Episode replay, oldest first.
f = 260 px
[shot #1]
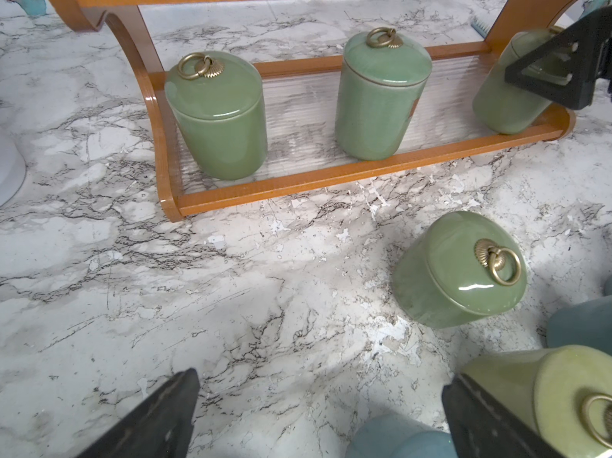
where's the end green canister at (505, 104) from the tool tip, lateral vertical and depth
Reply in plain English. The move is 20.9 centimeters to the right, 7.9 centimeters up and 25.7 centimeters forward.
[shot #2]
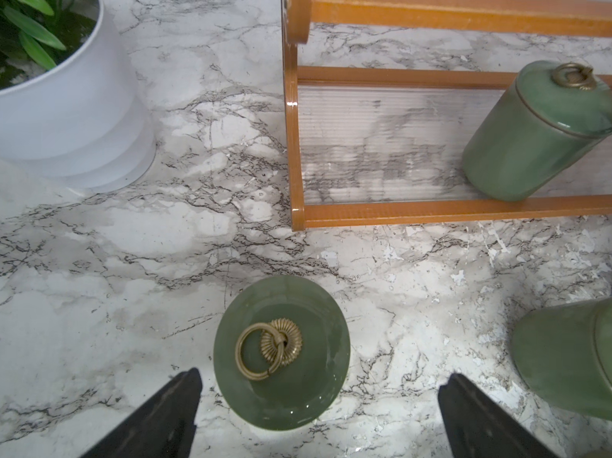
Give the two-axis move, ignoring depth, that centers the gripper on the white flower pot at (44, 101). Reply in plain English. The move is 15.9 centimeters to the left and 8.5 centimeters up.
